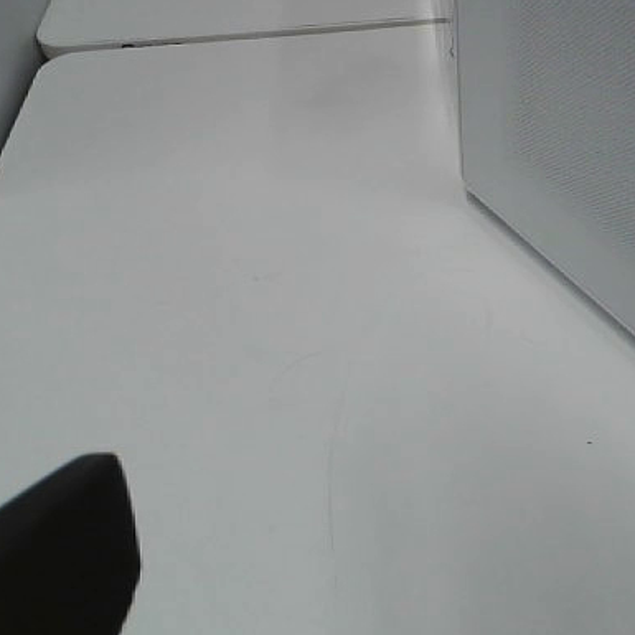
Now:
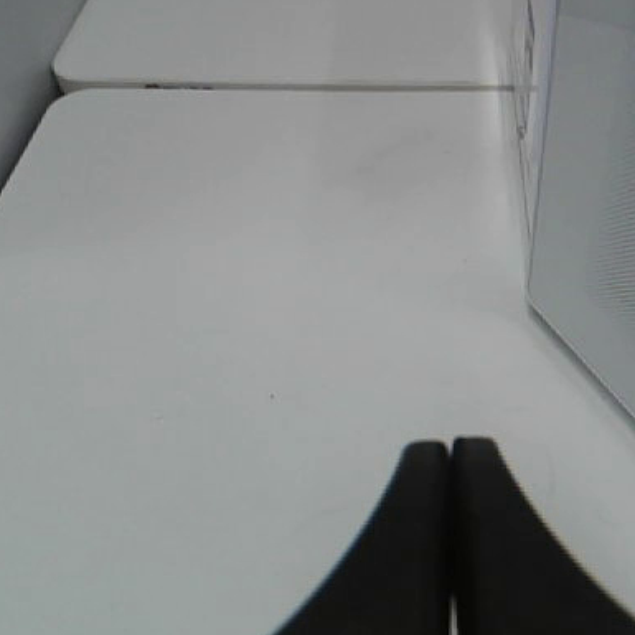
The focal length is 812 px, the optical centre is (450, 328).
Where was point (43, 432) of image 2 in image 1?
[69, 321]
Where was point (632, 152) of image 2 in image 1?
[518, 32]
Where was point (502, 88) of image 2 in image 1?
[437, 20]
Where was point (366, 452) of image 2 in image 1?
[337, 312]
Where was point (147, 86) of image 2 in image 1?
[123, 46]
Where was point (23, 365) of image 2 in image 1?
[46, 274]
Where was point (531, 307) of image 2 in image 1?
[468, 191]
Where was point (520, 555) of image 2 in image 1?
on the gripper
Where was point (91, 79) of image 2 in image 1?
[72, 45]
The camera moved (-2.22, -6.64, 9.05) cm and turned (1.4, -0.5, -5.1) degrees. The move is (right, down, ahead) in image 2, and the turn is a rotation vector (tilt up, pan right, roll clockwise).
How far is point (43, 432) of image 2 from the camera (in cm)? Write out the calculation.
Same point in image 1: (69, 321)
Lens distortion: small
Corrected for the turn = (69, 321) rotated by (-1.4, 0.5, 5.1) degrees = (79, 307)
Parallax in y = 307 - 432 = -125 px
Pixels from centre = 307 - 328 = -21 px
Depth = (focal length * move down - pixels from centre * move ahead) / parallax = (812 * (-6.64) - (-21) * 9.05) / (-125) = (-5391.68 - (-190.05)) / (-125) = -5201.63 / (-125) = 41.6 cm
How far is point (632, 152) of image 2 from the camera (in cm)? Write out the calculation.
Same point in image 1: (518, 32)
Lens distortion: small
Corrected for the turn = (518, 32) rotated by (-1.4, 0.5, 5.1) degrees = (550, 61)
Parallax in y = 61 - 152 = -91 px
Pixels from centre = 61 - 328 = -267 px
Depth = (focal length * move down - pixels from centre * move ahead) / parallax = (812 * (-6.64) - (-267) * 9.05) / (-91) = (-5391.68 - (-2416.35)) / (-91) = -2975.33 / (-91) = 32.7 cm
